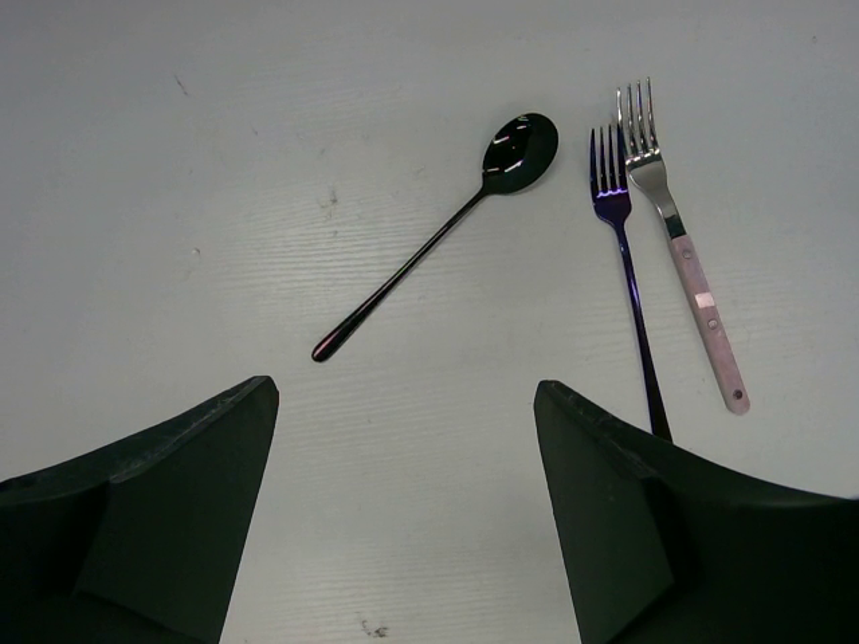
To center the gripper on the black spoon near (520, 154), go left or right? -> right
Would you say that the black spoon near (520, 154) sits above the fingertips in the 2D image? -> yes
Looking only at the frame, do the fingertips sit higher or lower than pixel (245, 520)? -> higher
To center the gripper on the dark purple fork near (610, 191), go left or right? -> right
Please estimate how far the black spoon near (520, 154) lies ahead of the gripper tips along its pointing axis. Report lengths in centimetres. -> 20.7
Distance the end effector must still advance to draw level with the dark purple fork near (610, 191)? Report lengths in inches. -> 7.8
